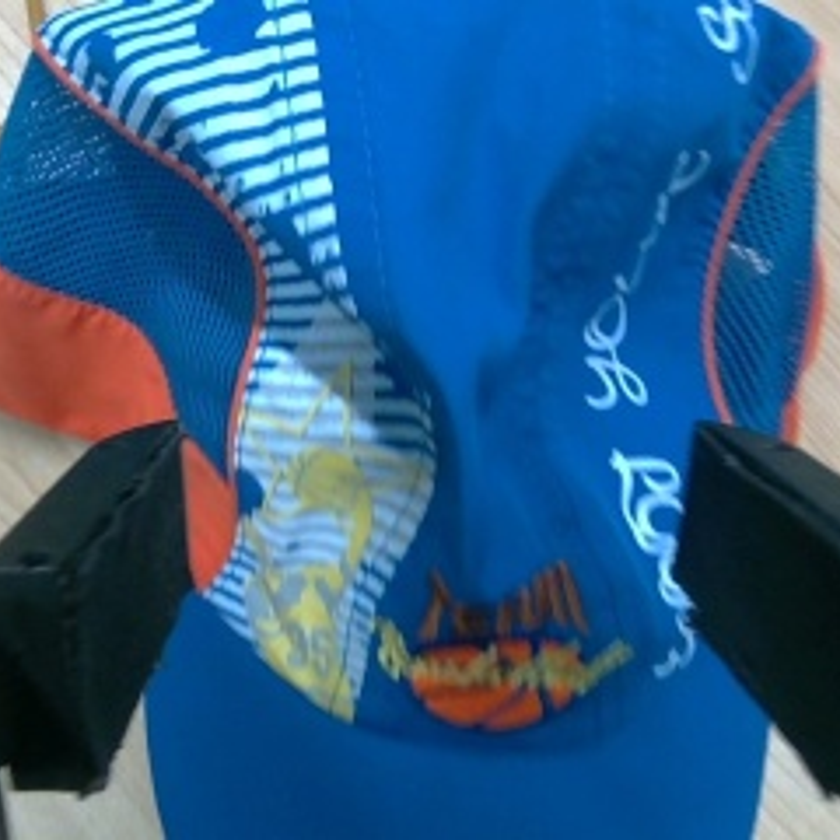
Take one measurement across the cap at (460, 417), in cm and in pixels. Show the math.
Physical size ~ 17.2 cm
Edges: (15, 415), (792, 420)
Apparent size = sqrt((792 - 15)**2 + (420 - 415)**2) = 777 px
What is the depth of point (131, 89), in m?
0.120
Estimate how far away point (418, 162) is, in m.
0.109
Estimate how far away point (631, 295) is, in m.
0.135
